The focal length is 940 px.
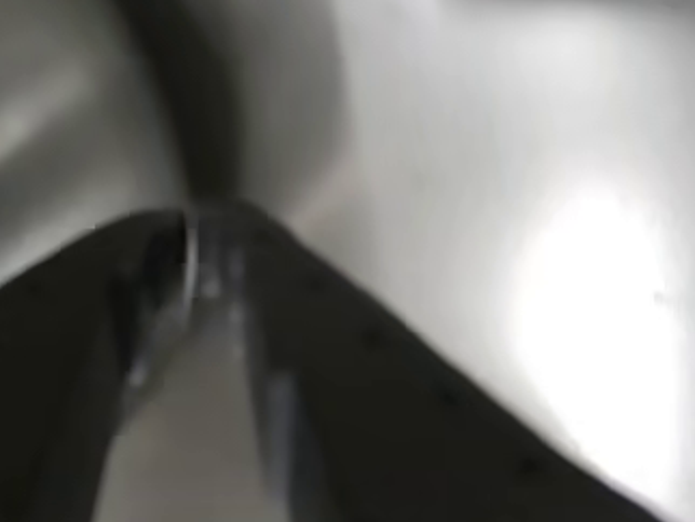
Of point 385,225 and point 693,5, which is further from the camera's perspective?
point 385,225

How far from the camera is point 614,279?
17.7cm

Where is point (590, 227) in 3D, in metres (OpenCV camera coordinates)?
(0.047, -0.007, 0.173)

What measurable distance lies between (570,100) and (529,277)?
4.1 centimetres

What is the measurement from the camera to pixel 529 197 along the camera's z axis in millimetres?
176

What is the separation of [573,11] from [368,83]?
45mm

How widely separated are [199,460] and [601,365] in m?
0.137

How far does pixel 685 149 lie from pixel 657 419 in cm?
6.4

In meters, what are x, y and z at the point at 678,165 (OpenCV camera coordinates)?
(0.060, -0.018, 0.157)

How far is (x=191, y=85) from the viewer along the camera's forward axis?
0.200 m

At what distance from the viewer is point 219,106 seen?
0.652 ft

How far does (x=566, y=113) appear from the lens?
163 millimetres

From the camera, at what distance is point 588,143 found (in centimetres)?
16.4

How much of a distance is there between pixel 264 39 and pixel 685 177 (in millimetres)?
87

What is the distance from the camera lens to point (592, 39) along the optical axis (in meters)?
0.152

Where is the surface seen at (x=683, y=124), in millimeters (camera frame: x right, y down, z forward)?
(59, -24, 152)

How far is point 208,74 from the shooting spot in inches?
7.70

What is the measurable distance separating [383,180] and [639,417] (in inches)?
2.96

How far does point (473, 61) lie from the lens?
6.52 inches
